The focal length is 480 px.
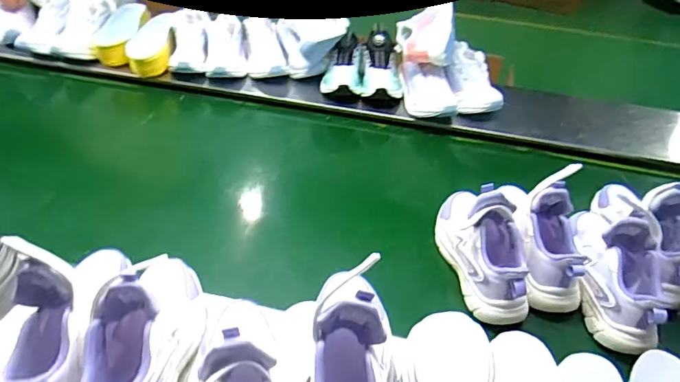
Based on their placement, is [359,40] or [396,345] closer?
[396,345]

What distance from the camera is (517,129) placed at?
3.706ft

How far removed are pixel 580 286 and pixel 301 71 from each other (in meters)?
0.761

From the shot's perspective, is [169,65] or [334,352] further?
[169,65]

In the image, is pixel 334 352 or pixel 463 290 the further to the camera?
pixel 463 290

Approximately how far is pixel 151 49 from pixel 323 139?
1.519 feet

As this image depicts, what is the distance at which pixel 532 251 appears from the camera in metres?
0.705

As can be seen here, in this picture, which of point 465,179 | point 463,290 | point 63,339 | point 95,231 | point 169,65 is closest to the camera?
point 63,339

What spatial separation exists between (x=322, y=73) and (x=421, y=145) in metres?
0.302

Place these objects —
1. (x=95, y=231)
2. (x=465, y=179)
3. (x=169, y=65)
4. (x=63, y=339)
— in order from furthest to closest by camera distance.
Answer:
(x=169, y=65), (x=465, y=179), (x=95, y=231), (x=63, y=339)

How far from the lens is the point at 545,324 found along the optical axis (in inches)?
29.30

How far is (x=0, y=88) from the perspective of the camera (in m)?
1.217

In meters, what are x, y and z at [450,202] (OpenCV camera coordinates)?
(0.190, 0.019, 0.824)

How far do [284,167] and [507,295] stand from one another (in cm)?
57.5

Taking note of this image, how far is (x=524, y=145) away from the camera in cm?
106.2

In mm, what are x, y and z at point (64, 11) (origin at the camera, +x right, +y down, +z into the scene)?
(-686, -447, 1200)

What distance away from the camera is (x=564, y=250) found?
0.713 metres

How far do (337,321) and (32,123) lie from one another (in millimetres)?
960

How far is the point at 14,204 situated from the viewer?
0.844 m

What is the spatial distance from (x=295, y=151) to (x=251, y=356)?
683 mm

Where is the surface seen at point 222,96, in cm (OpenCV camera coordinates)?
(-29.0, -23.2, 118.6)

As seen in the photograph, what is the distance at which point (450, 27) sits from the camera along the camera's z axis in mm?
1033

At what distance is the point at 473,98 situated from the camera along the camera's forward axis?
1.046 meters
